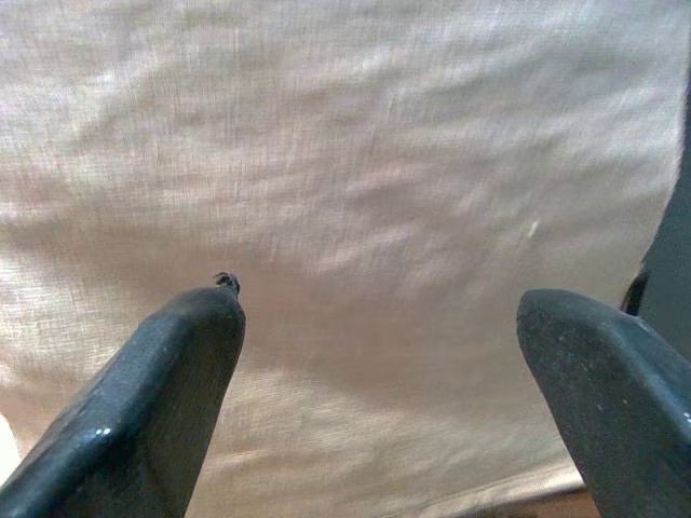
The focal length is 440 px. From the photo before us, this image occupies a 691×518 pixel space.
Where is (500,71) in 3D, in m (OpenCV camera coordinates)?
(0.052, -0.065, 0.149)

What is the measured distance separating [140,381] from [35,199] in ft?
0.365

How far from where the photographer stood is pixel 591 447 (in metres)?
0.075

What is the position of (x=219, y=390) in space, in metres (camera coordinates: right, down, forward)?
(-0.026, 0.026, 0.088)

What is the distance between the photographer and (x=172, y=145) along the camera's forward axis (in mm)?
139

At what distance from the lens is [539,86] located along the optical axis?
0.157 m

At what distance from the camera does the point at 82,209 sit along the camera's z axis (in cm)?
14.2

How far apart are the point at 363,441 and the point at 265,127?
162 millimetres

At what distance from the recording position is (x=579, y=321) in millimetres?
78

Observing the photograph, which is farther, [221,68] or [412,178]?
[412,178]

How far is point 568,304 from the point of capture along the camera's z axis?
0.085 meters

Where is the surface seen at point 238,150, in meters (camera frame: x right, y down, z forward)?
(-0.036, -0.036, 0.144)

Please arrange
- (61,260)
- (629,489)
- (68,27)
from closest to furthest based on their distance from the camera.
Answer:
(629,489)
(68,27)
(61,260)

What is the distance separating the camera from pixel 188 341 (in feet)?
0.229

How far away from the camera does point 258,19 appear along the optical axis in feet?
0.413

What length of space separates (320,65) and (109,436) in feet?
0.383

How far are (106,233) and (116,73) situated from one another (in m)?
0.052

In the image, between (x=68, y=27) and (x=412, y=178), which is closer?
(x=68, y=27)

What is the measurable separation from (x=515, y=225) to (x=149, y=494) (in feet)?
0.528

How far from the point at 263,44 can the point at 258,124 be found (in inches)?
0.94

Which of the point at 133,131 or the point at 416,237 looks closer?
the point at 133,131

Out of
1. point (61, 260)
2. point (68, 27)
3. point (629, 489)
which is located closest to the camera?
point (629, 489)

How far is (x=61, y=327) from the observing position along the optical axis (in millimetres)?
160
